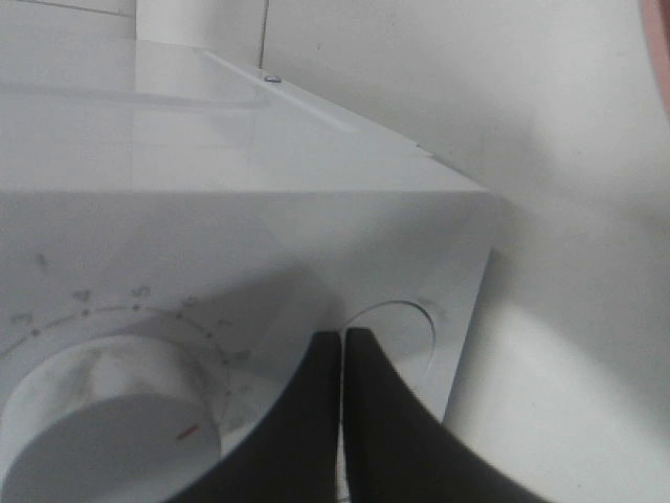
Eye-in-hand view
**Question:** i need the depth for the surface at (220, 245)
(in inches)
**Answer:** 3.9

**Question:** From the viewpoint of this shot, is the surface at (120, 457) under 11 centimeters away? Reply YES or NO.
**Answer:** YES

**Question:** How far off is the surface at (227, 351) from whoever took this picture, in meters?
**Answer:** 0.109

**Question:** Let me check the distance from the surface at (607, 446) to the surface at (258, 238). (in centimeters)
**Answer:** 9.6

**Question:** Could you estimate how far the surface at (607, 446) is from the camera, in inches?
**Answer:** 4.9

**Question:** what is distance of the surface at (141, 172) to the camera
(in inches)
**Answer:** 3.9

